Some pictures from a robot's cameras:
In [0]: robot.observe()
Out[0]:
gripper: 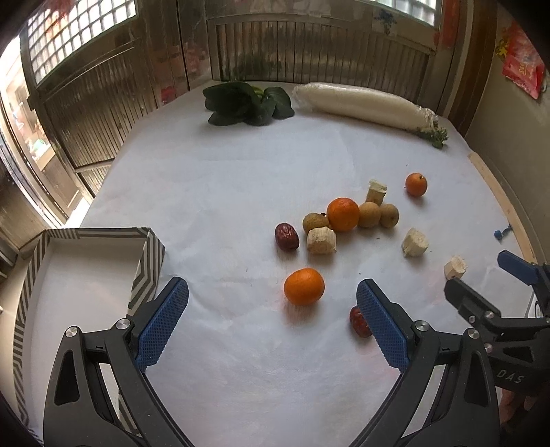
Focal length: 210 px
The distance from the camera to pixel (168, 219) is 8.8 in.
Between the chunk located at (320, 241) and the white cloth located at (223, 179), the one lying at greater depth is the white cloth.
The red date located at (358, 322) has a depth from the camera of 5.7 in.
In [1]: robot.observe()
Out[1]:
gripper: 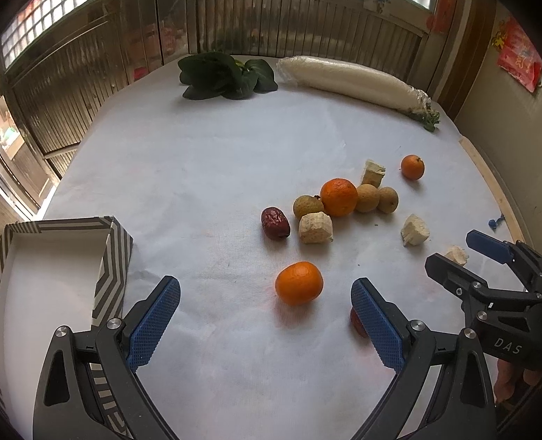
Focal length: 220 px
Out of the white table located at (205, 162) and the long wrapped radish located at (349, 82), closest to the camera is the white table.
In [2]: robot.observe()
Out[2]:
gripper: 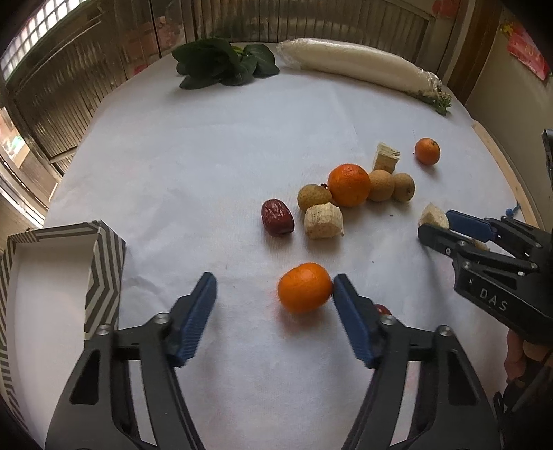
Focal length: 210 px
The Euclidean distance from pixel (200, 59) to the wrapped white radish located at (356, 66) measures 9.9 in.
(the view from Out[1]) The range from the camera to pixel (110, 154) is 8.7 in.
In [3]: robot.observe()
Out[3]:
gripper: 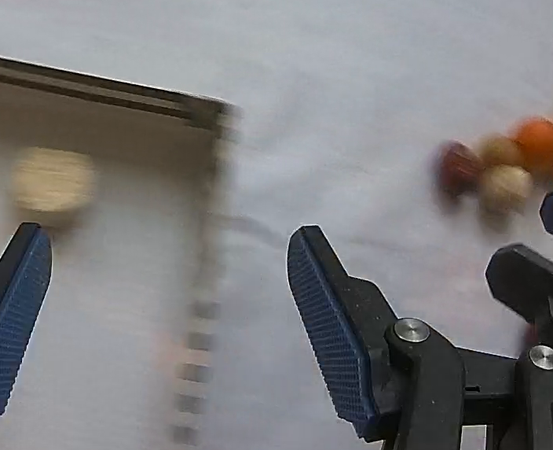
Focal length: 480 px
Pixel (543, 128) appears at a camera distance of 9.3 in.
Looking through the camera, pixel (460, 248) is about 9.2 in away.
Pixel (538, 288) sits 4.8 in from the camera.
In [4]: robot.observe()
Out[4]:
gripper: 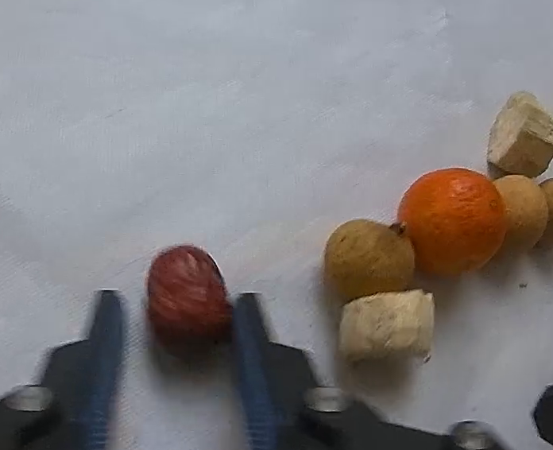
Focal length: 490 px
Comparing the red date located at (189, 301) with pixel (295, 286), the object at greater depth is pixel (295, 286).
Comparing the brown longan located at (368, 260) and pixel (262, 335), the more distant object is the brown longan located at (368, 260).
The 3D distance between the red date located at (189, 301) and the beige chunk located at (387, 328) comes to 2.0 in.
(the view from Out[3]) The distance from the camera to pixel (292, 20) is 9.3 in.
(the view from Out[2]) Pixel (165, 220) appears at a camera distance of 6.1 in.
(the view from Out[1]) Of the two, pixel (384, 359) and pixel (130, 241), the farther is pixel (130, 241).
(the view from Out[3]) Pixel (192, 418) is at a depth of 5.5 in.
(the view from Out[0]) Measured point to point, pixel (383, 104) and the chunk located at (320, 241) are 13.0 in apart.
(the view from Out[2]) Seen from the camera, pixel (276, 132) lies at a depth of 8.1 in.
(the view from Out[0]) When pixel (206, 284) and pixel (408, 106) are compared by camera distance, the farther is pixel (408, 106).
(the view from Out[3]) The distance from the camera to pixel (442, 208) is 9.2 in.
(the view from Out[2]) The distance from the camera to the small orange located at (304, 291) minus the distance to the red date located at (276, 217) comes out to -1.3 in.
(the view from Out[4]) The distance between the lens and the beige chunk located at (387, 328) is 4.7 in.
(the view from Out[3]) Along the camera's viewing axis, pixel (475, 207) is 9.6 in out.
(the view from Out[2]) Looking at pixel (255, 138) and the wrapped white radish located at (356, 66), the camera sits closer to pixel (255, 138).
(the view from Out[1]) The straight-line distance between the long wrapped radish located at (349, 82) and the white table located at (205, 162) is 11.5 in.
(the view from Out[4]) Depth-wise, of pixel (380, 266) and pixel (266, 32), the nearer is pixel (380, 266).
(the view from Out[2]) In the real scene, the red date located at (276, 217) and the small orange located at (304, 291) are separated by 2.1 in, point to point.
